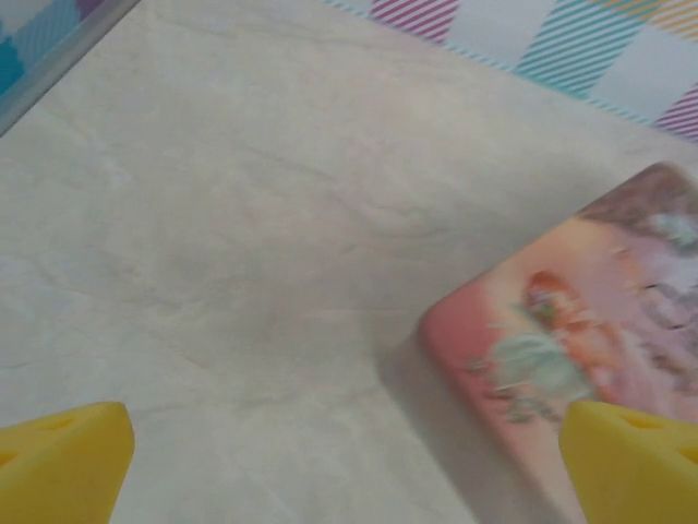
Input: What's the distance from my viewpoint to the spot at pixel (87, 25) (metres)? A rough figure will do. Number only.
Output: 0.39
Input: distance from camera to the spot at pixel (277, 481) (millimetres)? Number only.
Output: 231
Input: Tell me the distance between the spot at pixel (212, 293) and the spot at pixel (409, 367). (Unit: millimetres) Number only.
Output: 136
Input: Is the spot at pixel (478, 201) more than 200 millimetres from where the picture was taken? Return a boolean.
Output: true
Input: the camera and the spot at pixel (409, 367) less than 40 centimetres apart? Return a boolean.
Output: true
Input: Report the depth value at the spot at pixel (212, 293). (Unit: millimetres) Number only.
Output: 275
